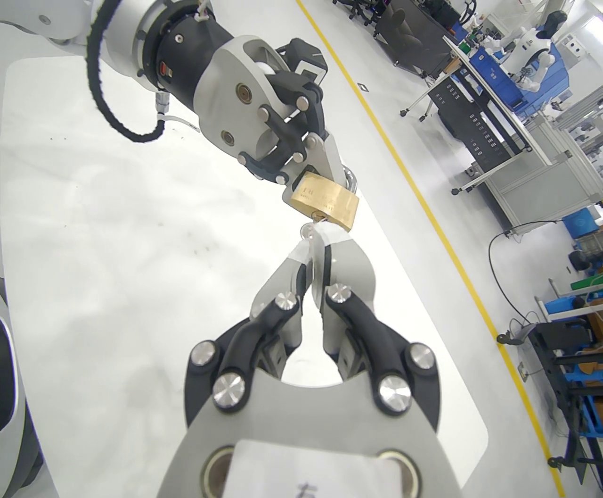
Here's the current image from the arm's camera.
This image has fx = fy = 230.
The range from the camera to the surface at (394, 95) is 286.7 cm.
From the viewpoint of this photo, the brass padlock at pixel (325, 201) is 17.5 cm away.
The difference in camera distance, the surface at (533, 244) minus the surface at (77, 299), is 250.9 cm.
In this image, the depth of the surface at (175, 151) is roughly 37.5 cm.
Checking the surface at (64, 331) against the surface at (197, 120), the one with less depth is the surface at (64, 331).
